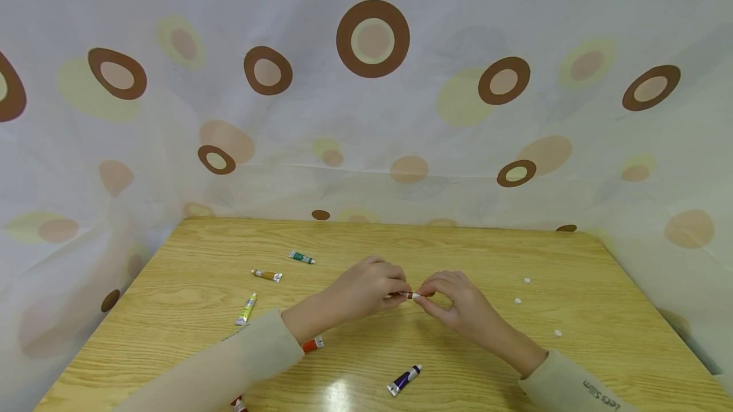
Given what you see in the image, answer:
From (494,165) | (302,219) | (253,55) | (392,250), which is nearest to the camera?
(253,55)

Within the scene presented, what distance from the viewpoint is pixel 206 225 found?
67.4 centimetres

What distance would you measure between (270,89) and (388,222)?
1.319 ft

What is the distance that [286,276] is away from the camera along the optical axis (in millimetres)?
566

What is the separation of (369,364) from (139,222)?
1.763 ft

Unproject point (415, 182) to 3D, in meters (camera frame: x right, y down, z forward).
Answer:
(0.113, -0.056, 0.575)

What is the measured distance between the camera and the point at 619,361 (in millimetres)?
450

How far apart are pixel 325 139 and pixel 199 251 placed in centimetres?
38.7

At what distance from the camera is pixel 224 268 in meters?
0.580

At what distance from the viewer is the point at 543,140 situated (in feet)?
1.658

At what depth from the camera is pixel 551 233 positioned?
66.9 cm

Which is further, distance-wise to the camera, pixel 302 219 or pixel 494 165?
pixel 302 219

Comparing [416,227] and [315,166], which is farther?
[416,227]

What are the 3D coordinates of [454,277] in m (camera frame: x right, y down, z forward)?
(0.138, 0.113, 0.413)

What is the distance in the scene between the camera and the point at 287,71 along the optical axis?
42.1cm

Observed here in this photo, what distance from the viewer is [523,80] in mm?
427

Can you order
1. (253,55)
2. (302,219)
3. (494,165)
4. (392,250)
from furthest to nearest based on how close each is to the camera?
(302,219) → (392,250) → (494,165) → (253,55)

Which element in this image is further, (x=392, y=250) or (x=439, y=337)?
(x=392, y=250)

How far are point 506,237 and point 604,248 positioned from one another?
0.208 meters

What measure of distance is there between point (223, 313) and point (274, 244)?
0.183 m

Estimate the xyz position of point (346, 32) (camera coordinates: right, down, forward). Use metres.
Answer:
(-0.018, -0.265, 0.387)

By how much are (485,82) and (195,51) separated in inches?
16.89

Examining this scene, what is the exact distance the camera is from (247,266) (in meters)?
0.582
